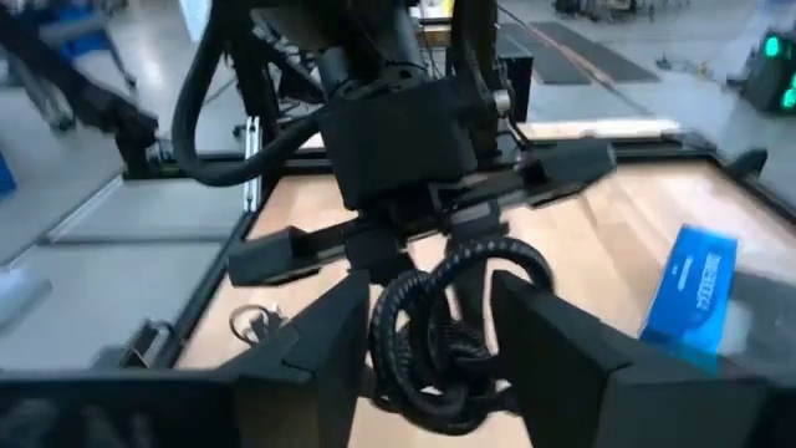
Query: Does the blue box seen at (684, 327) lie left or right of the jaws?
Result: Right.
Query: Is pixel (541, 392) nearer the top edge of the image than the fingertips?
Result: No.
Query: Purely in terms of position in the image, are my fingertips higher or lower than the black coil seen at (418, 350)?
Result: Higher.
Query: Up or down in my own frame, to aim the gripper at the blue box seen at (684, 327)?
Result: Down.
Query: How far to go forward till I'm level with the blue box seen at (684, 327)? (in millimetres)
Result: Roughly 177 mm.
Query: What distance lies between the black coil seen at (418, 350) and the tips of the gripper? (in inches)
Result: Roughly 0.6 in.
